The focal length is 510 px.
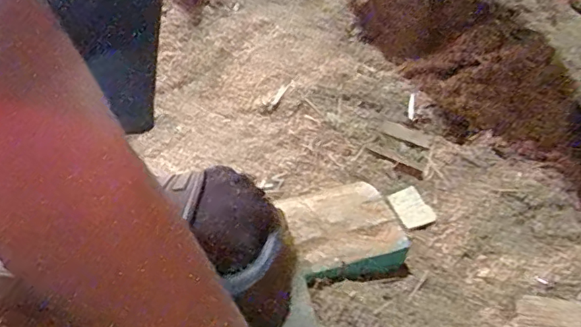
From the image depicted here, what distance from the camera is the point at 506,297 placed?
0.46 metres

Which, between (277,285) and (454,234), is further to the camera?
(454,234)

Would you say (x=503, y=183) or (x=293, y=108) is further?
(x=293, y=108)

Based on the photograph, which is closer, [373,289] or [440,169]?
[373,289]

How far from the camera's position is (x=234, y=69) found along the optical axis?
0.66 m

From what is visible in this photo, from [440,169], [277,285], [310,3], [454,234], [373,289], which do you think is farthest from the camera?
[310,3]

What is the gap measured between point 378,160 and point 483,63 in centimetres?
18.6

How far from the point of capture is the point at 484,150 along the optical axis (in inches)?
21.98

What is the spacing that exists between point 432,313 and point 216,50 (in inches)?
16.43

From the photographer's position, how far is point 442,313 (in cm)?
45.4

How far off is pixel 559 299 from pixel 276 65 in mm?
388

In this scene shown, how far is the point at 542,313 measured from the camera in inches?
17.85

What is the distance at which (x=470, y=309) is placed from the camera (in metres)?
0.46

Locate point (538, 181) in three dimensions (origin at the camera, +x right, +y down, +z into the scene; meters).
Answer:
(0.245, 0.016, 0.538)

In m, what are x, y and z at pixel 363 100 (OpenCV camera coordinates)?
(0.084, -0.073, 0.600)

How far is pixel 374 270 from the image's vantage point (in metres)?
0.46

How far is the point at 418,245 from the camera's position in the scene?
0.50 metres

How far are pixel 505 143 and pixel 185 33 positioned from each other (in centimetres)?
41.9

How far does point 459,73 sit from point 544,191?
16.2cm

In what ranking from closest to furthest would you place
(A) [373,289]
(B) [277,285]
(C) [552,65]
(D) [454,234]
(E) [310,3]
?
(B) [277,285] < (A) [373,289] < (D) [454,234] < (C) [552,65] < (E) [310,3]

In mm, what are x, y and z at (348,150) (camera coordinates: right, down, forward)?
(61, -15, 557)

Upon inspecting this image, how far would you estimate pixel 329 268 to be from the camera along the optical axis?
45.1 cm

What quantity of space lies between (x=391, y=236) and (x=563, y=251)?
0.16 metres
